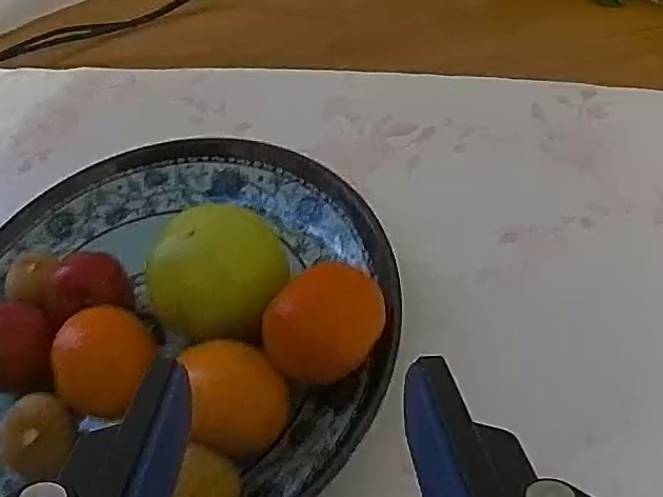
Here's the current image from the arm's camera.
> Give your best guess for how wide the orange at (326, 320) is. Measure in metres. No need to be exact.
About 0.04 metres.
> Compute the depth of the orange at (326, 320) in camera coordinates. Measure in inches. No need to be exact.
Looks like 7 inches.
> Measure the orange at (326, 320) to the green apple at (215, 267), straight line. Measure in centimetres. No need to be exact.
My estimate is 4 centimetres.
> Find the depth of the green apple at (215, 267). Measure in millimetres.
That's 185 millimetres.
